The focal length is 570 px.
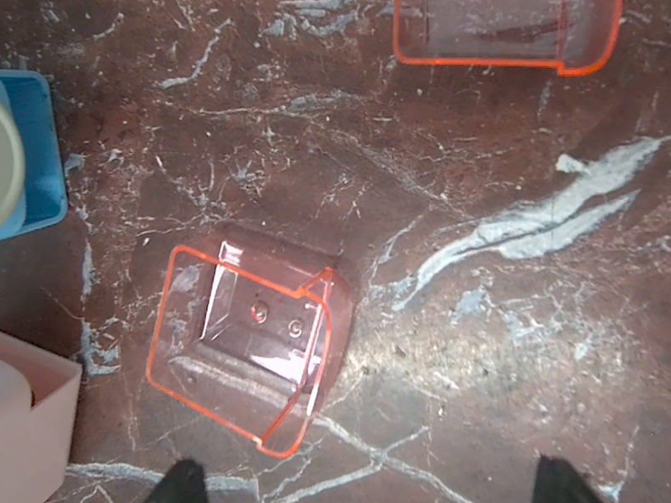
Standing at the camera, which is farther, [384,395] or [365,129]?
[384,395]

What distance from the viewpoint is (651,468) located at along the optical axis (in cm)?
19.9

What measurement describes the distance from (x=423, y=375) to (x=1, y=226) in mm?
151

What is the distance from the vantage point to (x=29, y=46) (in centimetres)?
22.9

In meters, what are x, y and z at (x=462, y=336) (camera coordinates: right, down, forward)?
(0.046, 0.027, 0.207)

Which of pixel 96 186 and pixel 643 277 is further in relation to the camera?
pixel 96 186

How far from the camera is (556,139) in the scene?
18.1cm

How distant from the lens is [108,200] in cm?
23.5

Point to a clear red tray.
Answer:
(249, 338)

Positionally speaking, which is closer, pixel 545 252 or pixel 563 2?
pixel 563 2

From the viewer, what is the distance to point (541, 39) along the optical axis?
0.572 feet

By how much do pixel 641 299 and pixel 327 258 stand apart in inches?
4.26

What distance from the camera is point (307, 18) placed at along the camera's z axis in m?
0.194

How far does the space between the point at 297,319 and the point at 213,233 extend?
0.045 m

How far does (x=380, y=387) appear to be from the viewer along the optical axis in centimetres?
22.1

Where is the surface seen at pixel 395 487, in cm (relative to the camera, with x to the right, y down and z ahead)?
(2.4, 8.2, 22.9)

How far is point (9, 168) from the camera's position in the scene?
0.194 metres

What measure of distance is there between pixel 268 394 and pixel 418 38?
0.140 meters
